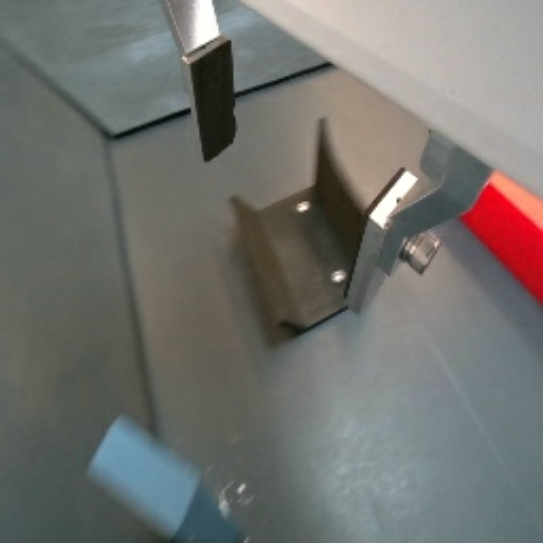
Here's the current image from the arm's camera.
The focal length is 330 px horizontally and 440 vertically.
Please tell me the depth of point [236, 331] as seen from the camera. A rough figure will do. Reply in plain English.
313 mm.
Please tell me the depth of point [501, 130] as seen from the camera. A rough figure will do. Reply in plain English.
62 mm.
Please tell me the depth of point [251, 126] as seen from the camera. A rough figure will do. Reply in plain English.
443 mm.
Please tell me the depth of point [134, 486] as seen from the camera. A rough figure will do. Reply in plain English.
121 mm.
Please tell me the depth of point [172, 412] as seen from the camera. A rough figure will do. Reply in plain English.
282 mm.
Please tell me the depth of point [283, 401] as seen from the camera. A rough figure will do. Reply in plain English.
284 mm.
